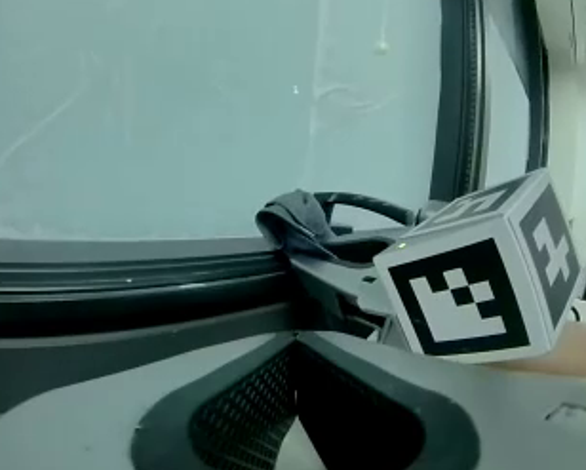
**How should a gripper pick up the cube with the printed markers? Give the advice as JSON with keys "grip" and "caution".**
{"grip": "close the fingers on two opposite flat faces and lift gently", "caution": "avoid scuffing or bending the printed patterns, and check what it is attached to or resting on before moving it"}

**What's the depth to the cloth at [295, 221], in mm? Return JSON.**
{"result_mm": 242}

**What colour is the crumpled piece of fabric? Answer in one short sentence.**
It is a dark bluish grey.

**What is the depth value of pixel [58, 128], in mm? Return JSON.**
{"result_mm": 180}

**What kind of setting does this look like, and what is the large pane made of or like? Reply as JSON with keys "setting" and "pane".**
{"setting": "beside a large dark-framed panel, seen from a gripper", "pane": "a smooth, pale surface that looks like glass or a plain panel"}

